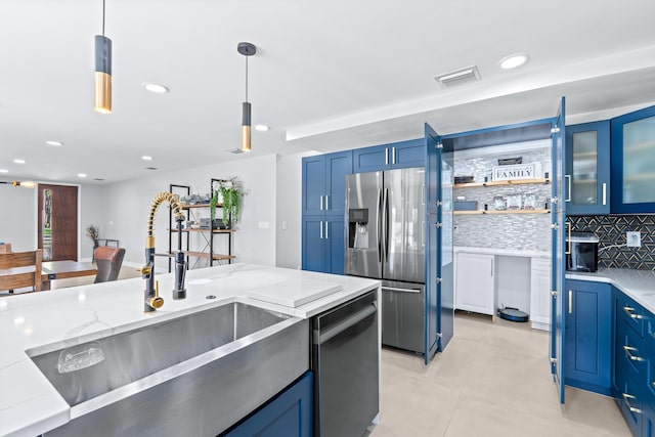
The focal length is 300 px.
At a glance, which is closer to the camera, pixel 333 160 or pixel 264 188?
pixel 333 160

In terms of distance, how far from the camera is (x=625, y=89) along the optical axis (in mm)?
2311

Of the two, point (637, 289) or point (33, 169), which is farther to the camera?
point (33, 169)

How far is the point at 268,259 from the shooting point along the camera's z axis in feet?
17.3

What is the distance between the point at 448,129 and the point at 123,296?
327 cm

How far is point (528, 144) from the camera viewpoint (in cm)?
381

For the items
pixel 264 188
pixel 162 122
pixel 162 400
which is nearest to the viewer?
pixel 162 400

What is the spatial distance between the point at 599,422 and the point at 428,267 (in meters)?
1.45

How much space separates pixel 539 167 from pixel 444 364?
265cm

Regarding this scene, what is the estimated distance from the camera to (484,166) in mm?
4234

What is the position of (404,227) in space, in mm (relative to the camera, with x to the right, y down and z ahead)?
(749, 89, 2951)

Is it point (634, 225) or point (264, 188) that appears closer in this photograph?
point (634, 225)

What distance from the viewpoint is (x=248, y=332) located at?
5.02 ft

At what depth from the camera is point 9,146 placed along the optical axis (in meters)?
4.71

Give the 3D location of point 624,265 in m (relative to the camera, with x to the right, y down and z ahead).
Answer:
(2.55, 0.40, 2.61)

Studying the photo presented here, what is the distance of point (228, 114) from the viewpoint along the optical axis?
3.31 metres

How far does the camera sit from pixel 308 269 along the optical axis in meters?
4.01

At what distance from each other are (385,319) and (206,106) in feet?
9.25

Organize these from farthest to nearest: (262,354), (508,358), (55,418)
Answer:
(508,358)
(262,354)
(55,418)

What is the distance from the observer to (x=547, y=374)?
2.61m

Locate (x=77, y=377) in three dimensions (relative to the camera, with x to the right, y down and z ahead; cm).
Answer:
(-81, 51, 99)

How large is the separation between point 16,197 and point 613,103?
11.7 metres

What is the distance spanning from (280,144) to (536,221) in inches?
143
